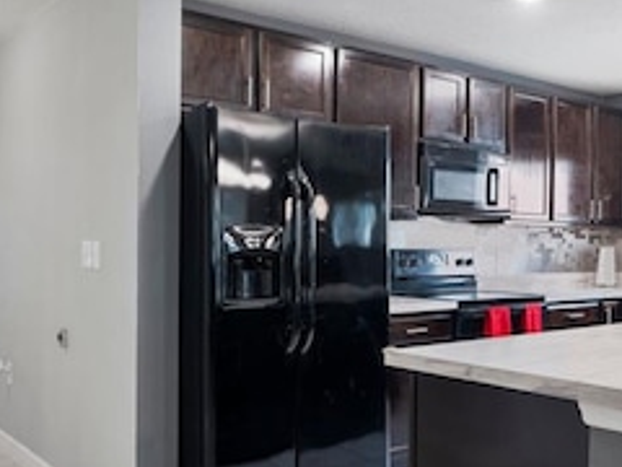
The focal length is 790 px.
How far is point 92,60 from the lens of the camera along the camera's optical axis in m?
3.72

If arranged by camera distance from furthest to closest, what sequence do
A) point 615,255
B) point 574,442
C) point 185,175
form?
point 615,255 > point 185,175 > point 574,442

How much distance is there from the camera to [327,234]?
342cm

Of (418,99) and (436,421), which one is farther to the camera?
(418,99)

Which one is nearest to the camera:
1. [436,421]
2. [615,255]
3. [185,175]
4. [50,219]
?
[436,421]

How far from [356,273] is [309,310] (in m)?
0.28

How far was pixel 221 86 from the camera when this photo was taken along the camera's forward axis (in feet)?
12.8

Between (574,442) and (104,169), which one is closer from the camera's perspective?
(574,442)

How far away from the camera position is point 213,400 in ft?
10.4

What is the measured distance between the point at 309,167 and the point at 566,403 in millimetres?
1874

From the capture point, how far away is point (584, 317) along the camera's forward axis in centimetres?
480

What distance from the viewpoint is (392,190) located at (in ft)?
15.0

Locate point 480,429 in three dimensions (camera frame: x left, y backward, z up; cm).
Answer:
(-44, -196, -50)

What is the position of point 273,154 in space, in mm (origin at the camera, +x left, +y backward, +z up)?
(133, -3292, 318)

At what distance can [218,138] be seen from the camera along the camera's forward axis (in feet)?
10.4

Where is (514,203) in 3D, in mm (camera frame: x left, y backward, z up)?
(-1368, -5137, 197)

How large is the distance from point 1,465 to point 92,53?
90.9 inches

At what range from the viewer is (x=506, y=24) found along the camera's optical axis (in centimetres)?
418

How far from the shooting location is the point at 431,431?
2.12m

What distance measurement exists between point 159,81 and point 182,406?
132 centimetres

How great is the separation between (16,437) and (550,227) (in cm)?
368

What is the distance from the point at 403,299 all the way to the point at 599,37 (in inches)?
73.1

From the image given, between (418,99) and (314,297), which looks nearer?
(314,297)
